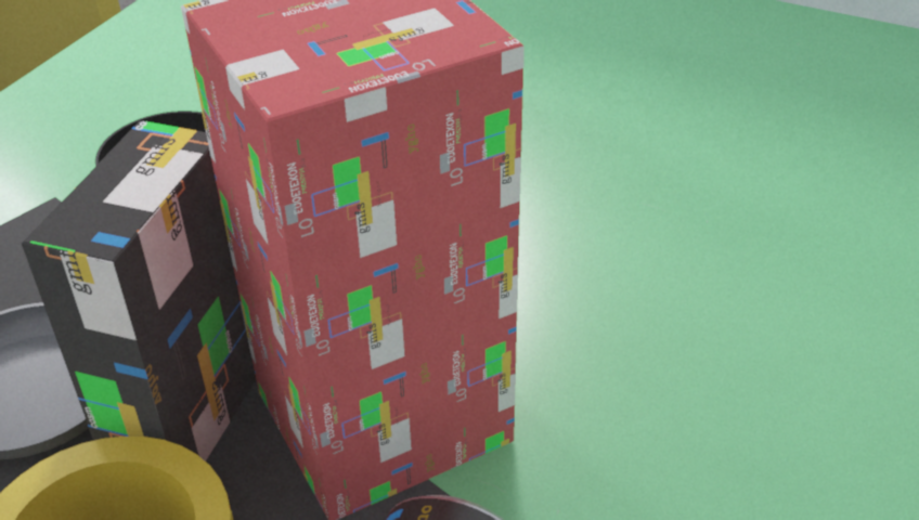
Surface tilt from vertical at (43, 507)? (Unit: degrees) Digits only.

0

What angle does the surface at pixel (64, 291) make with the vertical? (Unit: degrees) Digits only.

0

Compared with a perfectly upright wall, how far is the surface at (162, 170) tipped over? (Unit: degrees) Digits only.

90

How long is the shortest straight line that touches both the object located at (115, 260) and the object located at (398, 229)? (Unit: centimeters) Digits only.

0.5

